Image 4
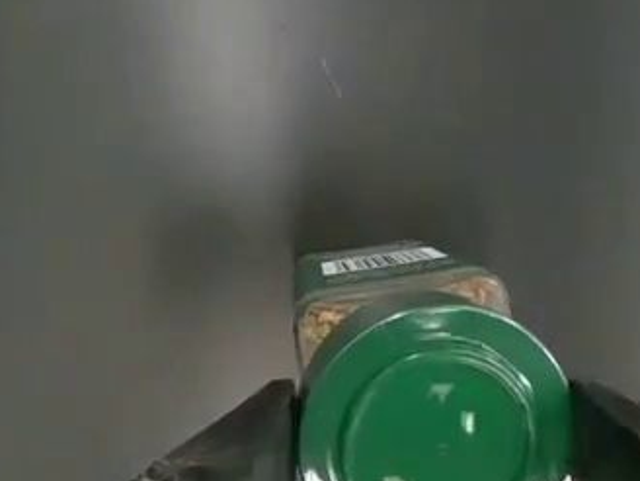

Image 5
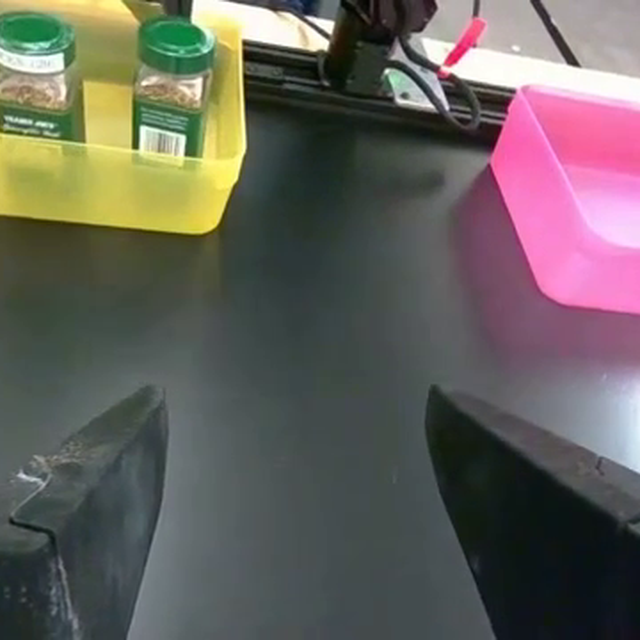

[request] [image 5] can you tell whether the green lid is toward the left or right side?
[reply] left
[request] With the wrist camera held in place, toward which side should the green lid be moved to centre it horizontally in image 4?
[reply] left
